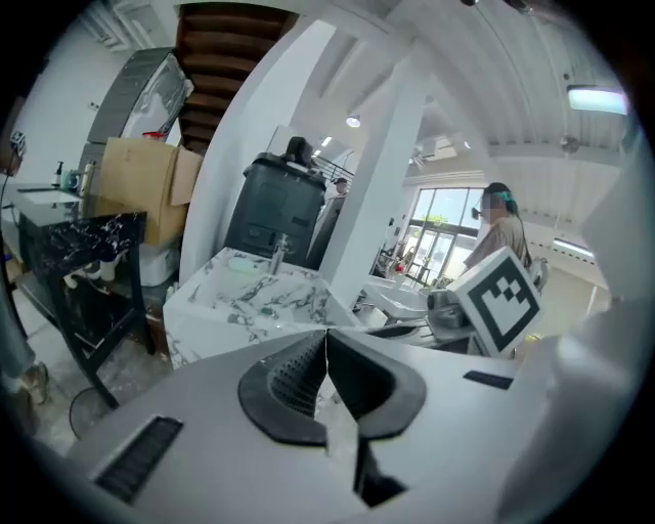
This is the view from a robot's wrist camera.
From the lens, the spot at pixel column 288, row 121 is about 2366 mm away.
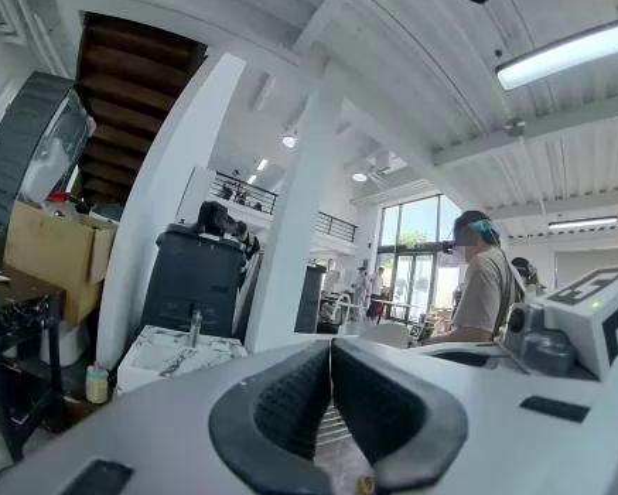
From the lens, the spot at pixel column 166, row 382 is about 63 mm away.
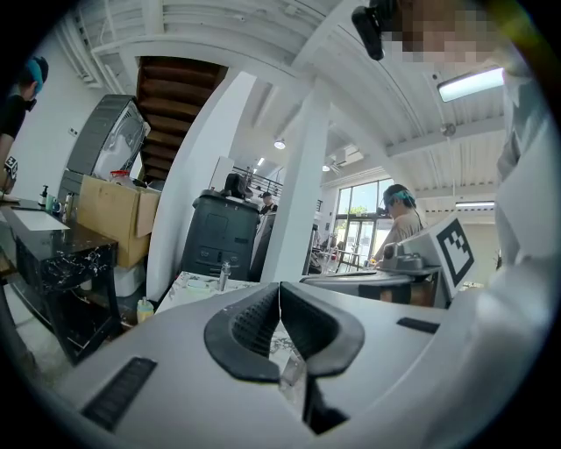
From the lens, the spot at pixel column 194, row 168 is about 992 mm away.
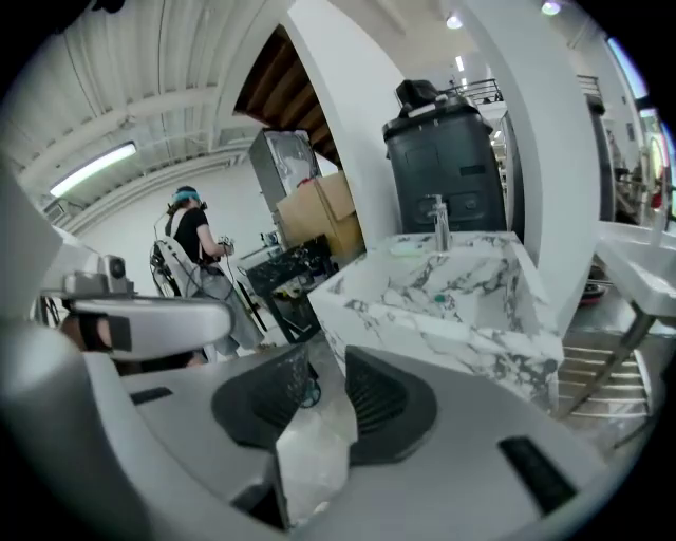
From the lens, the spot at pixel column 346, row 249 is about 995 mm away.
